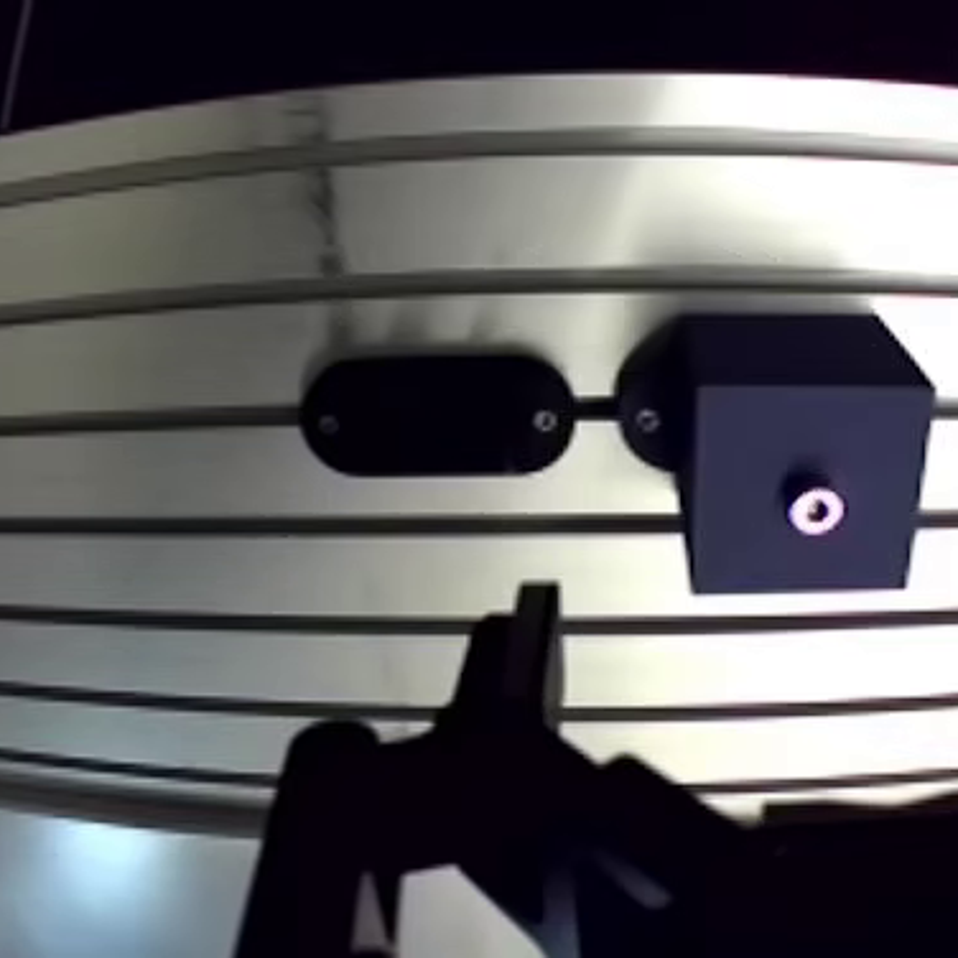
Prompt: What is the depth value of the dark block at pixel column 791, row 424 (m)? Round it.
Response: Approximately 0.29 m.

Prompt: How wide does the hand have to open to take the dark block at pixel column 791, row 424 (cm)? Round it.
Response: Looks like 7 cm.

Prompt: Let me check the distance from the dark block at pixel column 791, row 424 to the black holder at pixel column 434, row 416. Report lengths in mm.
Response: Around 132 mm, point to point.

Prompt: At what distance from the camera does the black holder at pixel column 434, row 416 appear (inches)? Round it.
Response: The camera is 14 in from the black holder at pixel column 434, row 416.

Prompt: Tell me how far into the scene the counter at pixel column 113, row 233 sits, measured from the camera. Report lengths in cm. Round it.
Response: It's about 33 cm away.

